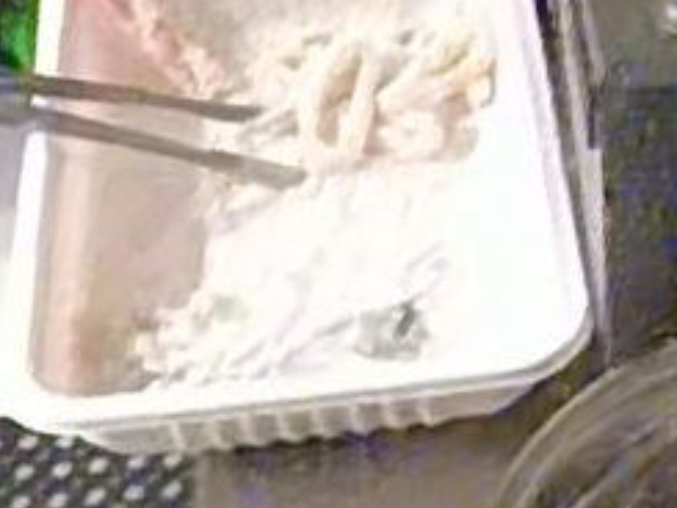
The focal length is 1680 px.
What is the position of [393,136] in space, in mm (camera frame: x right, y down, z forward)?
(22, -47, 665)

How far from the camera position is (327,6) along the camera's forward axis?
72.1 centimetres

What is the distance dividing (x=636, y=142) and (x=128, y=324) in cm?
22.2

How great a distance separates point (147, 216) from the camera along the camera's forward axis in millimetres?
649

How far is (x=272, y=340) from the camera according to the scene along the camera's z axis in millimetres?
588

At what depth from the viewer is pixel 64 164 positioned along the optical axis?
64.6 cm

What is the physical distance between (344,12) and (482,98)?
0.288ft

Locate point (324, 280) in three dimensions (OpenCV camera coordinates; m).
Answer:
(-0.005, 0.010, 0.633)

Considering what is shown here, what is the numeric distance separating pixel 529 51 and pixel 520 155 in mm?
45

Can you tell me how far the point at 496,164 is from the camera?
0.658m

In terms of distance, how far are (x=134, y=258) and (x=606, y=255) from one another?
22.8 cm

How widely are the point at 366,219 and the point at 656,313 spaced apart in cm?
20.3

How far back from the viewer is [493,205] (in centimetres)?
64.0

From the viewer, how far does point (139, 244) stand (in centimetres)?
64.5

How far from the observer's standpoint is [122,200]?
649 mm

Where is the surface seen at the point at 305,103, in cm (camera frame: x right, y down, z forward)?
(-1.3, -6.0, 67.4)

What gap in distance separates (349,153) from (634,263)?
21.3cm

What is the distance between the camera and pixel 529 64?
66.7 centimetres
